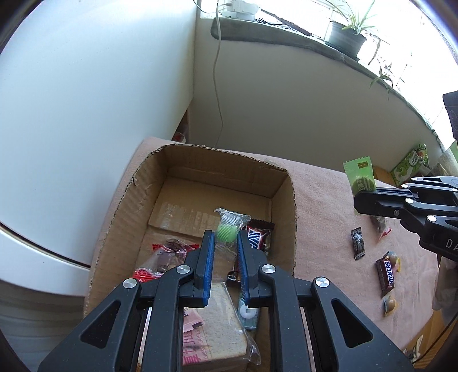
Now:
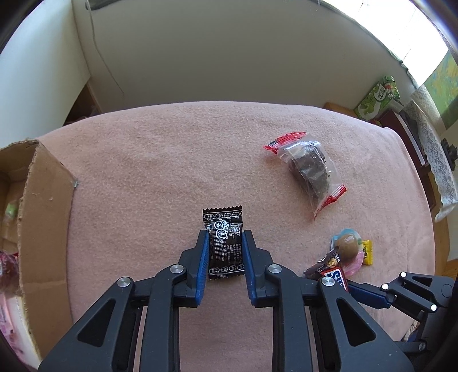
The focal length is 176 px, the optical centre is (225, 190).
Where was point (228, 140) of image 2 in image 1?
[347, 197]
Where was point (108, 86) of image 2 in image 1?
[209, 113]
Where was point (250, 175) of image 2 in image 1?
[357, 217]
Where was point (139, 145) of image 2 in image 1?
[311, 190]
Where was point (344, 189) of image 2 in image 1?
[390, 230]
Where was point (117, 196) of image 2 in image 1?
[306, 217]
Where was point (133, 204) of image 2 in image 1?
[315, 222]
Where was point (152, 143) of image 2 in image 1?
[318, 191]
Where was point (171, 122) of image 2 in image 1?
[323, 180]
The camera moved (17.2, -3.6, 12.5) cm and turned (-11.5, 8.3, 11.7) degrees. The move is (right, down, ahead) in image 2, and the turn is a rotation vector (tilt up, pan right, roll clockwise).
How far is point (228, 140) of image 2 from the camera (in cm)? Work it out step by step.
Match in image 1: (347, 197)
Lens distortion: too large to triangulate
Depth ≈ 16.2 cm
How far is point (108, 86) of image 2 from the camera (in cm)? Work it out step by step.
Match in image 1: (209, 113)
Lens distortion: too large to triangulate
Depth ≈ 41.6 cm
